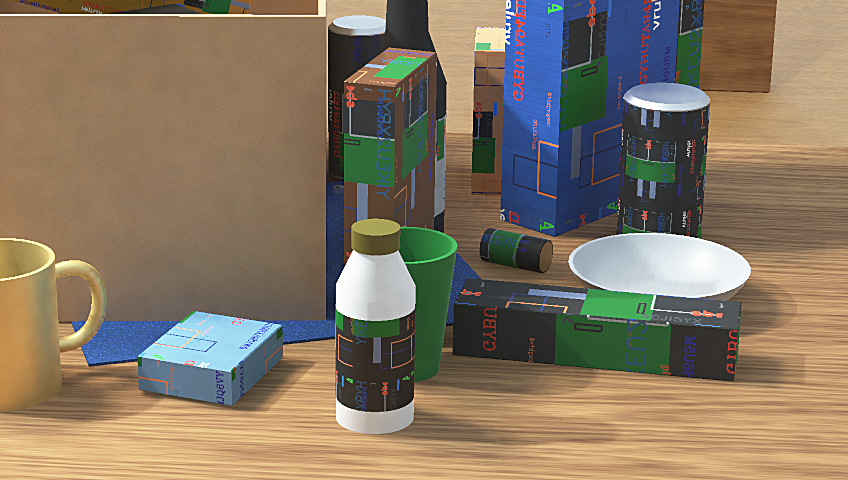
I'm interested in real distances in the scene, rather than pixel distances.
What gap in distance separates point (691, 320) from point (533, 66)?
1.006 ft

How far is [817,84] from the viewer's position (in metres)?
4.402

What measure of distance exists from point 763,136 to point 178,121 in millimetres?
2804

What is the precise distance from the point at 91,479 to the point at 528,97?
53.4 cm

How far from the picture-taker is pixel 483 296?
138.0 cm

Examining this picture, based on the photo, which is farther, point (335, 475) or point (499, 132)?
point (499, 132)

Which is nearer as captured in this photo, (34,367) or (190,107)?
(34,367)

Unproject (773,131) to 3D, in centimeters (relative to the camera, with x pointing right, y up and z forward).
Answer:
(70.4, 21.9, 407.7)

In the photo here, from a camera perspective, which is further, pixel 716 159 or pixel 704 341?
pixel 716 159

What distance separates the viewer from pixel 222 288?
4.653 feet

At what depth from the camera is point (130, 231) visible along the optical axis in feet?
4.595

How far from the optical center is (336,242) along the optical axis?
1576 millimetres

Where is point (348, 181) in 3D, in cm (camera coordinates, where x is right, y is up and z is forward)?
(-5.1, 3.9, 136.1)

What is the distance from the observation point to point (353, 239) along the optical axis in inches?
48.81

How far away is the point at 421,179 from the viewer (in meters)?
1.409

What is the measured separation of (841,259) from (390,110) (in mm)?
426

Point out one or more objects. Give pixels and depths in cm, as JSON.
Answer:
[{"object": "box", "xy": [597, 329], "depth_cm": 135.3}, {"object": "mug", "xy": [37, 321], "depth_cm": 128.1}]

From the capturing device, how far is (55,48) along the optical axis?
1.352 metres
